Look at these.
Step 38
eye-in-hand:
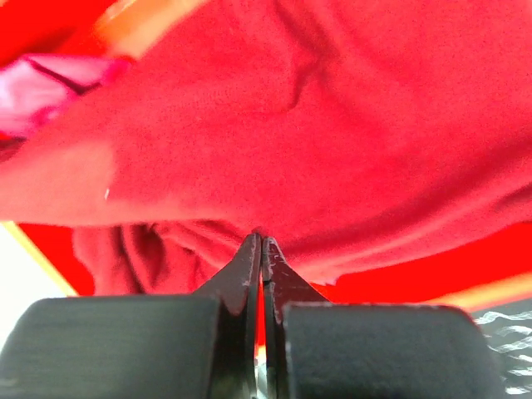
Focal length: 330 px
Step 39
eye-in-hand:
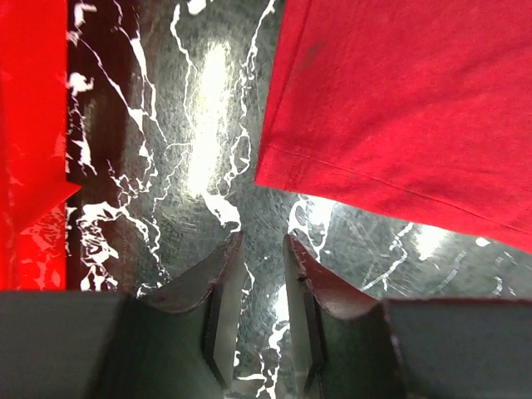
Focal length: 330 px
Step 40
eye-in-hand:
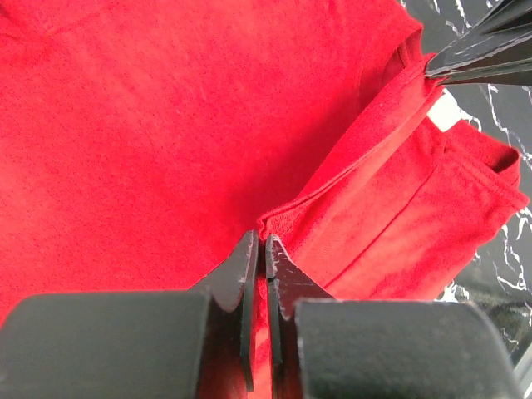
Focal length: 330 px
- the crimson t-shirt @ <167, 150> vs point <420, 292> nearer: the crimson t-shirt @ <167, 150>
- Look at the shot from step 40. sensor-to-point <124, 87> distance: 20.8 cm
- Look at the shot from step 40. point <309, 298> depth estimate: 8.0 cm
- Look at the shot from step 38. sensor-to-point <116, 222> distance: 18.3 cm
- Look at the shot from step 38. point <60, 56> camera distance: 19.5 cm
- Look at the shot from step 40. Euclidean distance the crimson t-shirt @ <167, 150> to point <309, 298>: 16.7 cm
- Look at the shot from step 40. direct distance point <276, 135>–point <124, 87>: 10.7 cm
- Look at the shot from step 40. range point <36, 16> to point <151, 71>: 6.7 cm
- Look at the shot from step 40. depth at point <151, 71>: 21.3 cm
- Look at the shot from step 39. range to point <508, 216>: 17.9 cm
